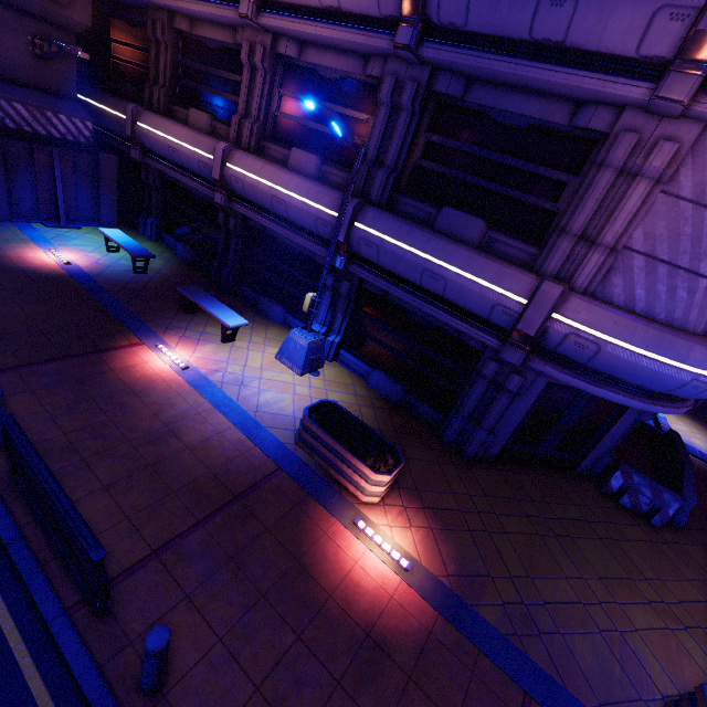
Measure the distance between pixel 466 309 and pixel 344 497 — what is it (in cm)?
473

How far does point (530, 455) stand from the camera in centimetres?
959

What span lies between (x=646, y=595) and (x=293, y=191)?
39.5ft

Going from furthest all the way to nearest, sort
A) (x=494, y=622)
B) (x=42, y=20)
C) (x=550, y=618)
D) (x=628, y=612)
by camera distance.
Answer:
(x=42, y=20) → (x=628, y=612) → (x=550, y=618) → (x=494, y=622)

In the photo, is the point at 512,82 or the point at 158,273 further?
the point at 158,273

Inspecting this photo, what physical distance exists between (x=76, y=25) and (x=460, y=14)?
13.0 m

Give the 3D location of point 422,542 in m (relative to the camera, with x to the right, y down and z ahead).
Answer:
(1.27, 3.48, 6.50)

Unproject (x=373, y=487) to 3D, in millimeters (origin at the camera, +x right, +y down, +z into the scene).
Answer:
(382, 2508, 6605)

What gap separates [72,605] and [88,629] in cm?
36

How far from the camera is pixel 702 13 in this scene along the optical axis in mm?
4781

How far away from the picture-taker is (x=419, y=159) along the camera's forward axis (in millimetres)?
8523

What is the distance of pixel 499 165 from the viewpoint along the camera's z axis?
25.2 feet

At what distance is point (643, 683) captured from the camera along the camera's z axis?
5.59 m

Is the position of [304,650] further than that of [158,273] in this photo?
No

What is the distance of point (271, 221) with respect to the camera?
34.3ft

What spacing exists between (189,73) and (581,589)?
18.2 meters

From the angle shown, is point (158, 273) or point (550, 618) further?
point (158, 273)

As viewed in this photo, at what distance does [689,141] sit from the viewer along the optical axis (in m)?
5.68

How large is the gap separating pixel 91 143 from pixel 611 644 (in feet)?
67.6

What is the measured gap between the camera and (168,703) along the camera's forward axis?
379 cm

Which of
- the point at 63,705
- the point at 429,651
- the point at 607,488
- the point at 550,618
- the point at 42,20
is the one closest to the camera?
the point at 63,705

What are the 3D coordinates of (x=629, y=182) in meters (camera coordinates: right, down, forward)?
(4.93, -3.05, 6.32)

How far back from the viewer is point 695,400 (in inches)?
348
